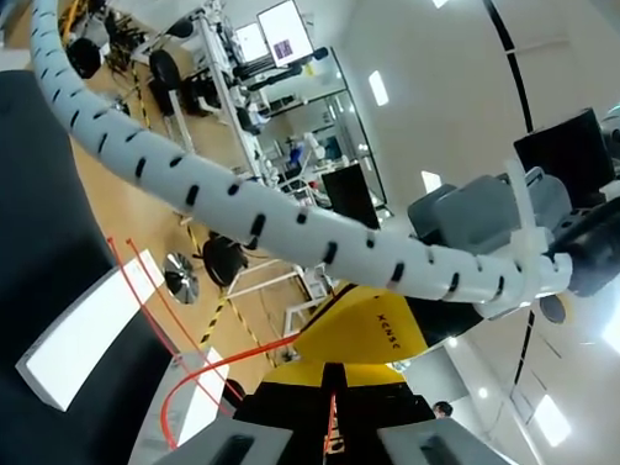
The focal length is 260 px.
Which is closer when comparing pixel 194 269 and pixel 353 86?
pixel 194 269

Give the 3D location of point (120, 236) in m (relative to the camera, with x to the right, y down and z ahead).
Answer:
(-1.109, 0.009, 1.218)

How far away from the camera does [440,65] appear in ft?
6.42

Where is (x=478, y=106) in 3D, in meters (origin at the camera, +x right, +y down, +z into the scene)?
(1.425, -1.118, 1.711)

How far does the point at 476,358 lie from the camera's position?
3.34 metres

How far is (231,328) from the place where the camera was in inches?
80.23

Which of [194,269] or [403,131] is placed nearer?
[194,269]

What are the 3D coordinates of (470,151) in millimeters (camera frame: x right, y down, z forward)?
(1578, -838, 2155)

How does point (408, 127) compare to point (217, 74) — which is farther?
point (408, 127)

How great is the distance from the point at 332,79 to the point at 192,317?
526.8 centimetres

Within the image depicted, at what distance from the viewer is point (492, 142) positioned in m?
1.74

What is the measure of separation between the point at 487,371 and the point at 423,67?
4.36 metres

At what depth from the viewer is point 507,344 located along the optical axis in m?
2.30

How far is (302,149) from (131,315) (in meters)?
3.36

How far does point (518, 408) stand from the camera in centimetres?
201.1

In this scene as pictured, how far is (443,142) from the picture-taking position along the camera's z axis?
266.1 cm

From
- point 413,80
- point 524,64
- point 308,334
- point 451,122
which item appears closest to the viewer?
point 308,334

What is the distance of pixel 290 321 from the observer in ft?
11.00

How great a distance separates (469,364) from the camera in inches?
145.03

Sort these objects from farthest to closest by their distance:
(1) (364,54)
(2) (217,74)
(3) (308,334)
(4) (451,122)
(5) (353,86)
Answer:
(5) (353,86)
(1) (364,54)
(4) (451,122)
(2) (217,74)
(3) (308,334)

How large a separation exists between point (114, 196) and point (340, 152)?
4.84m

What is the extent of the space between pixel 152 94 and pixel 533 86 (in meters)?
2.98

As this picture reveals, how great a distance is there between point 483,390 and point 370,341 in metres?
4.98
